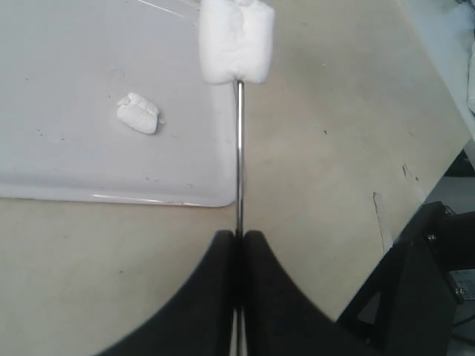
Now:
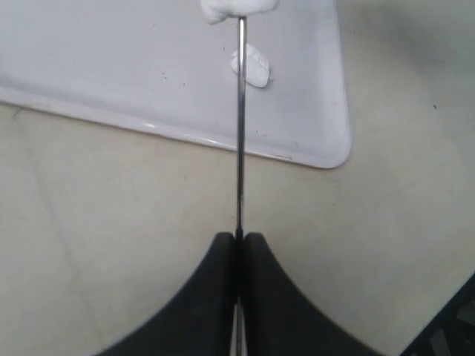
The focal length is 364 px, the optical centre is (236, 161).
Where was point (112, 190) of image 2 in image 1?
out of view
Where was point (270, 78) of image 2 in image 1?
[161, 122]
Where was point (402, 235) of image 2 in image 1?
[297, 259]
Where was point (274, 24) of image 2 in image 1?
[164, 66]
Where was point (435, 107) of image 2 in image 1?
[325, 132]
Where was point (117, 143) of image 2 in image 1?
out of view
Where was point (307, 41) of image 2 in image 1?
[199, 81]
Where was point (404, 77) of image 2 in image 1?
[296, 106]
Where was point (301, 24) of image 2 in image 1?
[193, 64]
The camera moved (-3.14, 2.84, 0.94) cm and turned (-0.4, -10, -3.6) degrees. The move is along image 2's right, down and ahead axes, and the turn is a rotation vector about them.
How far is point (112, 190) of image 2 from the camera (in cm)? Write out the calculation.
Match in image 1: out of view, so can't triangulate
Depth by eye: about 19.0 cm
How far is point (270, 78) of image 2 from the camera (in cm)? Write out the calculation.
Match in image 1: (161, 122)
Lens distortion: small
Without the rotation = (161, 122) rotated by (0.4, 10, 3.6) degrees = (228, 118)
Disparity in x = 228 - 270 = -42 px
Pixels from centre = 228 - 236 = -8 px
Depth = (focal length * move right - pixels from centre * move ahead) / disparity = (364 * (-3.14) - (-8) * 0.94) / (-42) = (-1142.96 - (-7.52)) / (-42) = -1135.44 / (-42) = 27.0 cm
